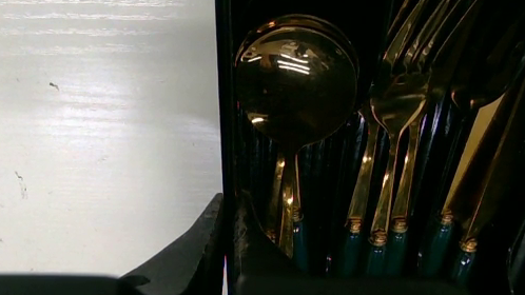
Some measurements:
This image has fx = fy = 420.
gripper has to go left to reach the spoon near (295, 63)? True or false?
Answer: False
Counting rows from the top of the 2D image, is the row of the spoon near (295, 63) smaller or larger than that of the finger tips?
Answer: Smaller
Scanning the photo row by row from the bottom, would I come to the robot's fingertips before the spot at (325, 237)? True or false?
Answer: False
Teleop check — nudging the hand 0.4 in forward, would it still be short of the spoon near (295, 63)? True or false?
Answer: True
